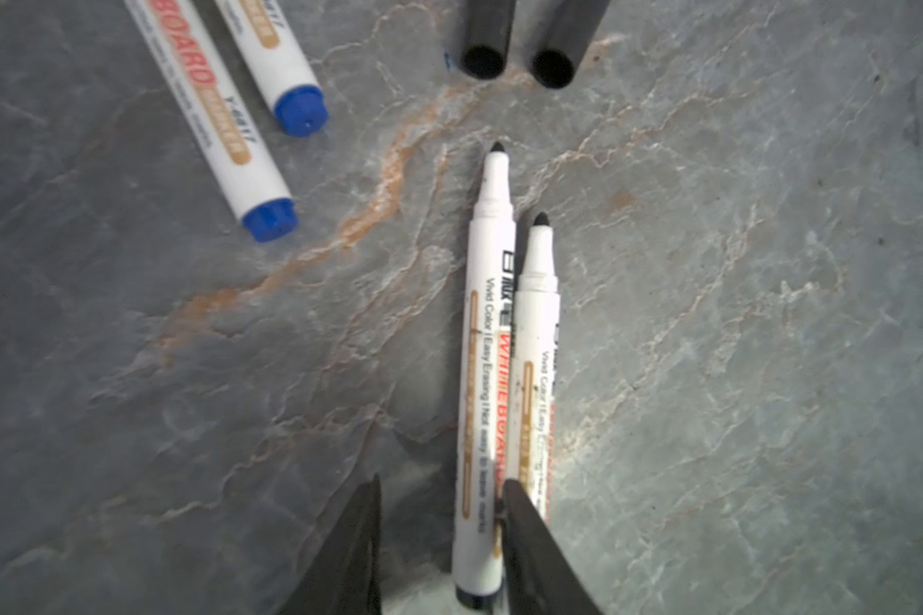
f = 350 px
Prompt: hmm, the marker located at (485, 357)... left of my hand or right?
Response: right

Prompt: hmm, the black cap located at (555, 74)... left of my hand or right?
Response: right

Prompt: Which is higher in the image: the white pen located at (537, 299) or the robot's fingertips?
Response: the white pen located at (537, 299)

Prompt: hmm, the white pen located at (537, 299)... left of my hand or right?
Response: right

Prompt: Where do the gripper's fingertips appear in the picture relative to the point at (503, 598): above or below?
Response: above

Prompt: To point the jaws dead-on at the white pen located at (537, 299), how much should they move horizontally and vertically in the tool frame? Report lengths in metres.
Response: right: 0.032 metres and up: 0.043 metres

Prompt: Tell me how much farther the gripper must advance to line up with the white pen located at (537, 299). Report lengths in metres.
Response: approx. 0.031 metres

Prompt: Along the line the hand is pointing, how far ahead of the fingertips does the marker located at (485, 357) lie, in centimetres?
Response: approx. 2.1 centimetres

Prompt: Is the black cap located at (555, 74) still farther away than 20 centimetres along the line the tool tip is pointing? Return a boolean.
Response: false

